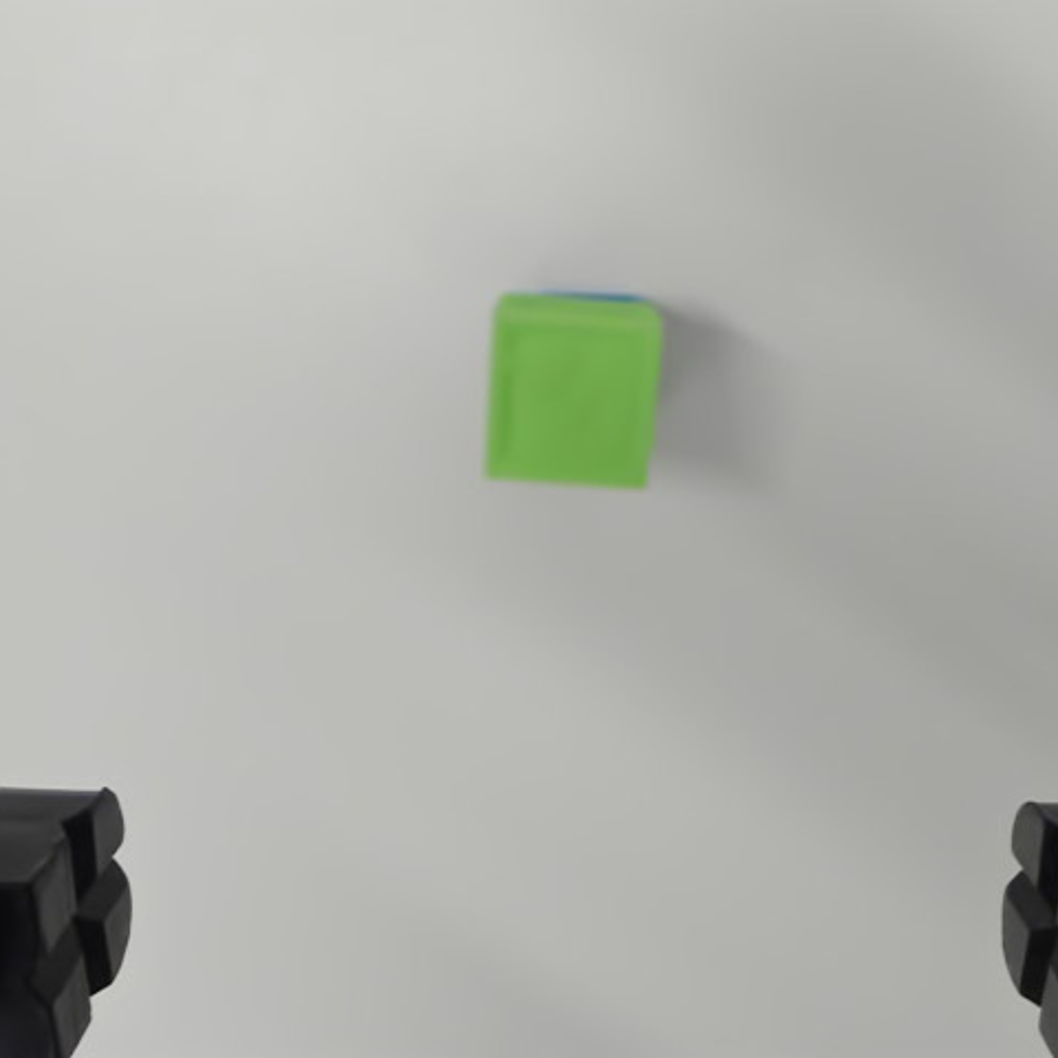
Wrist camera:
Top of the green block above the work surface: 10.4 cm.
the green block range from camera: 35.6 cm.
